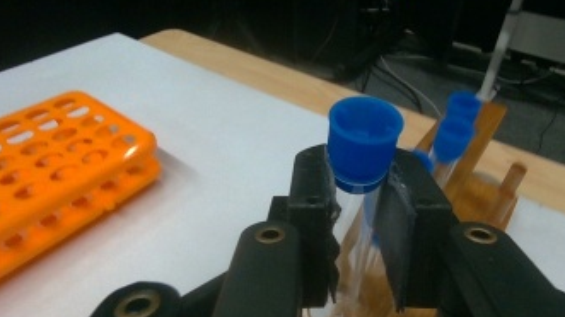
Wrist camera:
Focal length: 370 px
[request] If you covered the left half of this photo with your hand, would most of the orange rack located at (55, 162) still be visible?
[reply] No.
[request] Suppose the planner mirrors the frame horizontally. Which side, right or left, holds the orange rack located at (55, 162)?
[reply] Right.
